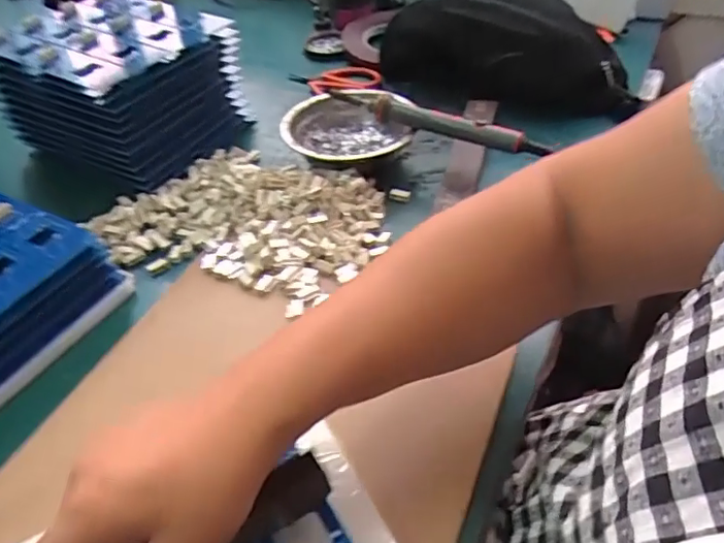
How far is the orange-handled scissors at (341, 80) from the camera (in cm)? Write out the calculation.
Edges: (289, 80), (379, 72)
Actual span across the line of sight ≈ 10.1 cm
Span in the image = √((379 - 289)² + (80 - 72)²) = 90 px
Focal length ≈ 580 px
Distance = focal length × actual span / span in the image = 580 × 10.1 / 90 = 65.1 cm
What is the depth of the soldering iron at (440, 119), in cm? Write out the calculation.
Edges: (328, 93), (551, 152)
Actual span across the line of sight ≈ 20.4 cm
Span in the image = √((551 - 328)² + (152 - 93)²) = 231 px
Distance = focal length × actual span / span in the image = 580 × 20.4 / 231 = 51.2 cm
